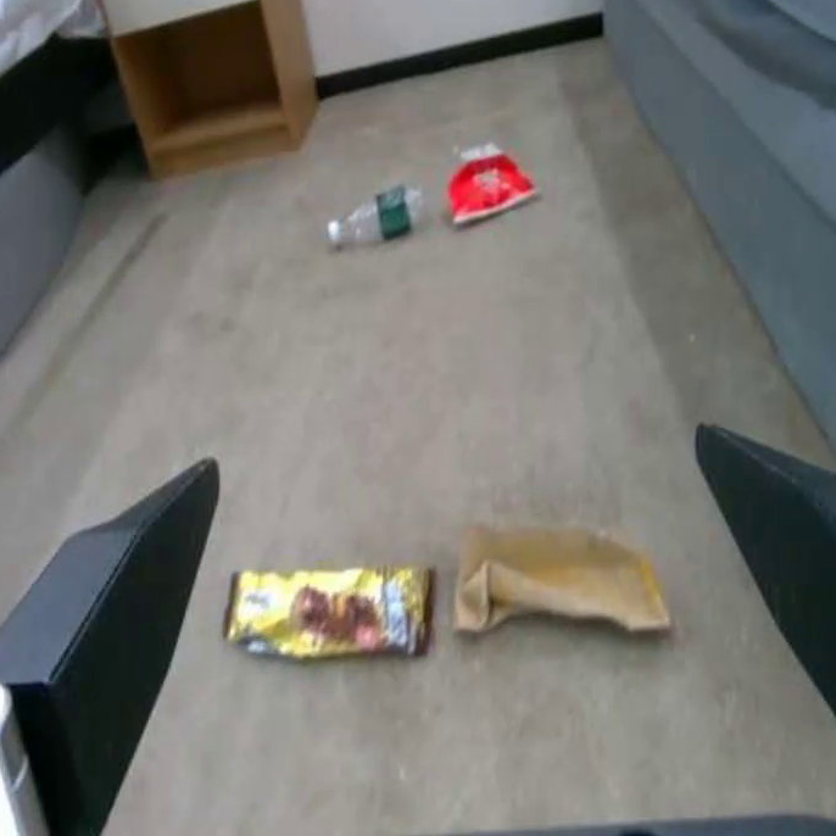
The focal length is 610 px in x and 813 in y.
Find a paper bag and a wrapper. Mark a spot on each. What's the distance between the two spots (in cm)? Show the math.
Paper bag: pixel (558, 580), depth ≈ 51.2 cm
Wrapper: pixel (329, 609), depth ≈ 57.2 cm
Difference across the image ≈ 20.5 cm
Depth difference = 57.2 - 51.2 = 6.0 cm
Distance = sqrt(difference across the image^2 + depth difference^2) = sqrt(20.5^2 + 6.0^2) = 21.4 cm
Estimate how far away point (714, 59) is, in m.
0.731
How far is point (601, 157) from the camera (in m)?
1.144
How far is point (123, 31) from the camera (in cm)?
140.8
